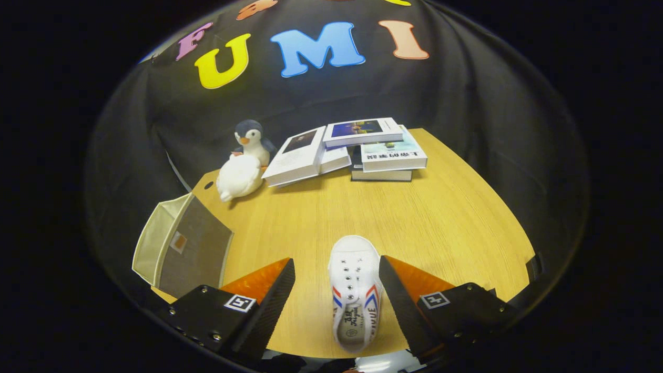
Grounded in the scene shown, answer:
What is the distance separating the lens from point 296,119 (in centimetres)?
72.6

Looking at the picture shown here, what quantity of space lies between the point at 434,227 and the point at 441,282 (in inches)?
9.94

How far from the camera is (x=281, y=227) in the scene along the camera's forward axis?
390mm

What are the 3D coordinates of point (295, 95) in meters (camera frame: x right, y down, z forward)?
(-0.162, -0.457, 0.640)

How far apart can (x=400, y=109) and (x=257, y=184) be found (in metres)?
0.70

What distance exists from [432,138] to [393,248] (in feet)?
1.66

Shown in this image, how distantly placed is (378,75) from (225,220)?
85.8cm

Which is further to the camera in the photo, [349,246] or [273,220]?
[273,220]

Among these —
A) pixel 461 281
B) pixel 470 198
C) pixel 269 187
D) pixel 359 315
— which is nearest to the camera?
pixel 359 315

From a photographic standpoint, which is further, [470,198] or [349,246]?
[470,198]

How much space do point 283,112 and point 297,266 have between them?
2.323ft

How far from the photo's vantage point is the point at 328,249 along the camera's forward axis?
0.32 metres

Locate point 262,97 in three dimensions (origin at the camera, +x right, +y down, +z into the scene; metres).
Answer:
(-0.312, -0.457, 0.634)

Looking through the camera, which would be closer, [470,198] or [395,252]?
[395,252]

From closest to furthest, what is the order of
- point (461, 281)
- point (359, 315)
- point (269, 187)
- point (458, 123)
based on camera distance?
point (359, 315) < point (461, 281) < point (269, 187) < point (458, 123)

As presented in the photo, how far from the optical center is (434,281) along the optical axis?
0.273ft

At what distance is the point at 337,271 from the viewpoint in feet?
0.75

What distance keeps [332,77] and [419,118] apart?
45.5 cm

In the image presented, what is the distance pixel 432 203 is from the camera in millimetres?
336

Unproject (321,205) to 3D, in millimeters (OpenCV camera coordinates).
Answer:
(-26, 51, 418)

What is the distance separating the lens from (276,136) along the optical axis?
2.543 feet

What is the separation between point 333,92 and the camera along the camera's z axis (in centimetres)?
63.7

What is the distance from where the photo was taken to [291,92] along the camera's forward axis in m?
0.63
